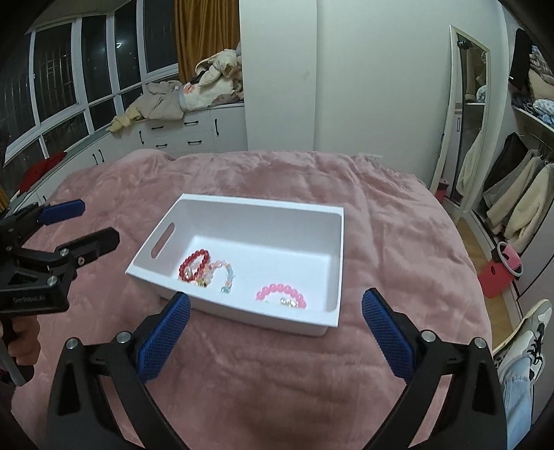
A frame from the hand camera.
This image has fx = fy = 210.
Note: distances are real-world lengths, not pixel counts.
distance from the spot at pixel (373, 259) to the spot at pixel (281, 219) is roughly 17.6 cm
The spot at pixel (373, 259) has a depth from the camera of 34.5 cm.
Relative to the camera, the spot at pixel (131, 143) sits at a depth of 157.3 cm.
